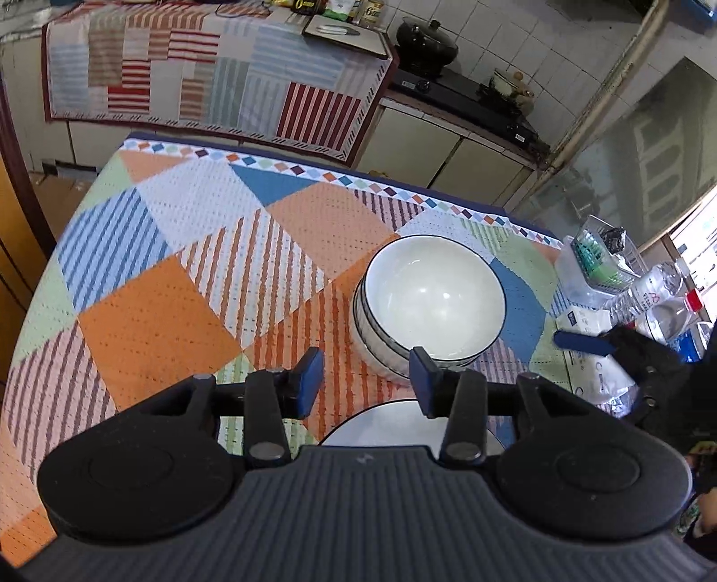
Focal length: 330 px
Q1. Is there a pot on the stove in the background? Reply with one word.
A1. Yes

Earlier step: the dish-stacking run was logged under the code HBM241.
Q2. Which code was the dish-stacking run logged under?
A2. The run was logged under the code HBM241.

Q3. Work out how far the patterned tablecloth at (179,278) is from the camera's viewpoint.
A3. 29.0 cm

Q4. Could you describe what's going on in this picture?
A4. A black gripper is held over a kitchen table covered with a colourful patchwork-patterned cloth, with white dark-rimmed dishes in front of it. Bottles and a plastic basket sit at the right side of the table. Behind it are a stove with pots and another surface draped with a patterned cloth.

Q5. Distance between the patterned tablecloth at (179,278) and the cloth-covered counter at (201,76) please
A5. 96.8 cm

Q6. Now determine: the point at (601,255) or the point at (278,68), which is farther from the camera?
A6. the point at (278,68)

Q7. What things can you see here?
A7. I can see a black gripper, white dishes with dark rims, patterned cloths, bottles, a plastic basket, a stove and pots.

